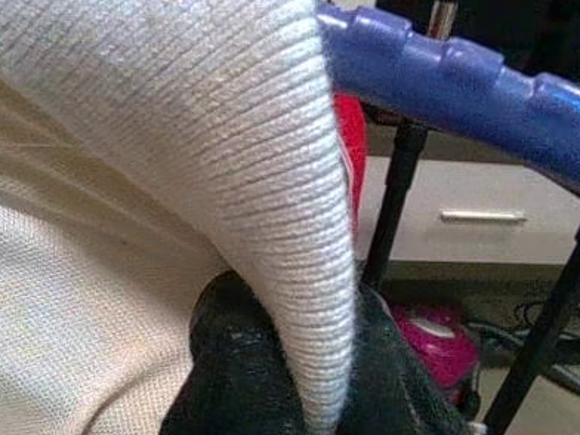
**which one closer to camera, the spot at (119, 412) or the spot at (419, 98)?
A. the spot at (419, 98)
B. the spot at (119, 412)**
A

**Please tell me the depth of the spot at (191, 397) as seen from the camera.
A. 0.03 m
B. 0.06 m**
B

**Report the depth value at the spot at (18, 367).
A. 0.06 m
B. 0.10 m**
B

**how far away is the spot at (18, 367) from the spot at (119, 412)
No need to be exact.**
0.02 m

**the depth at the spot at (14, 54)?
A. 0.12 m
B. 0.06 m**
B

